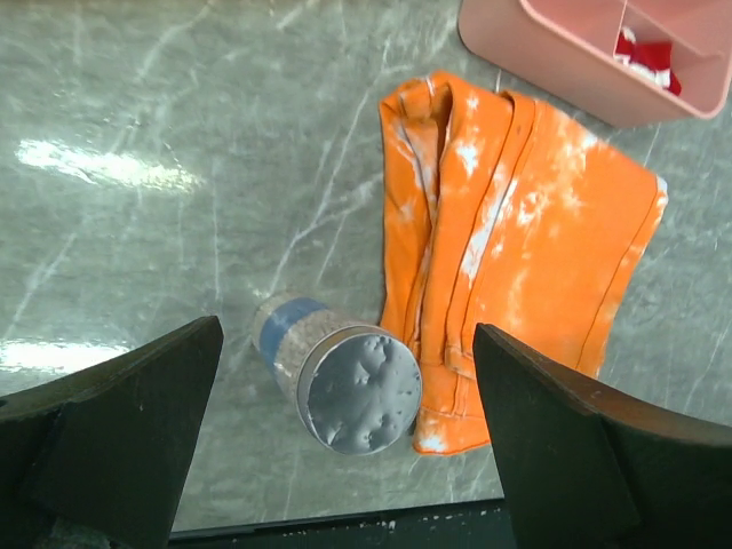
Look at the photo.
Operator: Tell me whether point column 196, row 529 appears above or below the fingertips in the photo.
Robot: Below.
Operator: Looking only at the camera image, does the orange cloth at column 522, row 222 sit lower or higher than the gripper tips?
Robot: Higher.
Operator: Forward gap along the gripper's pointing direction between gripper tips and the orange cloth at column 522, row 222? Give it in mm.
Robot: 192 mm.
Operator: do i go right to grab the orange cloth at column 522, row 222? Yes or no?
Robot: Yes.
